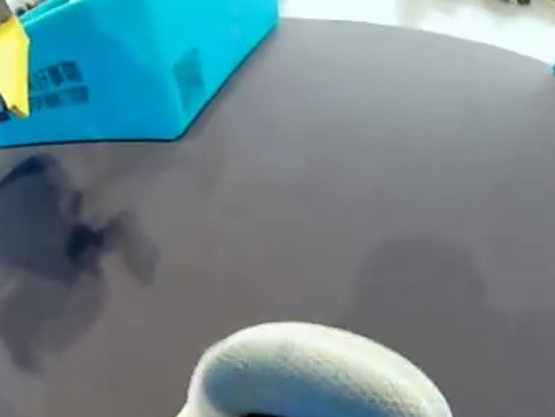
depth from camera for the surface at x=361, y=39 About 40.8 centimetres.
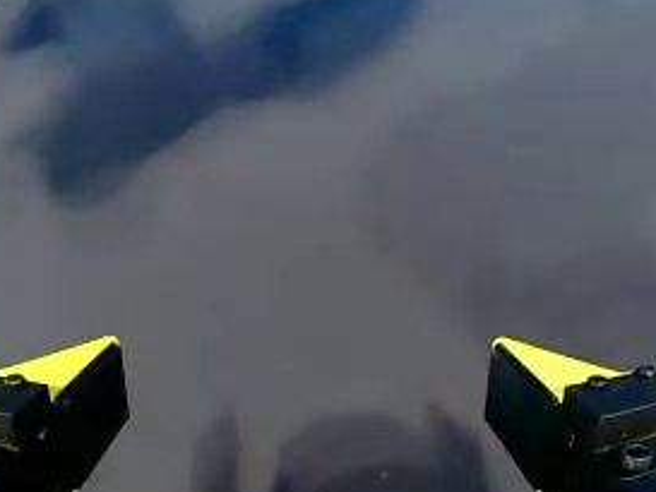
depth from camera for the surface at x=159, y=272 About 26.5 centimetres.
